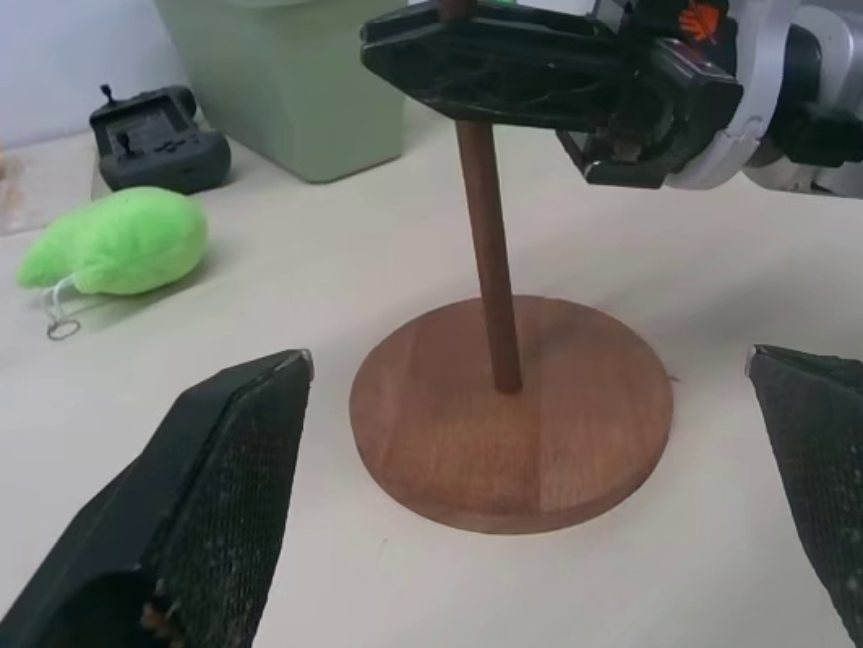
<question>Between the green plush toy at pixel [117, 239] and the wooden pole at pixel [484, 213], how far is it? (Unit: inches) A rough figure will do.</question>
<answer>Best guess: 9 in.</answer>
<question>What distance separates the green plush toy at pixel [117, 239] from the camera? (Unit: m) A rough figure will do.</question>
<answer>Approximately 0.35 m.</answer>
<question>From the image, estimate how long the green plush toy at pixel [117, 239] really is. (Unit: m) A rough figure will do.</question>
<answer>About 0.09 m.</answer>
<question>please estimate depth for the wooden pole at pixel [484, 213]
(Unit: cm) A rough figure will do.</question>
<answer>I'd say 22 cm.</answer>
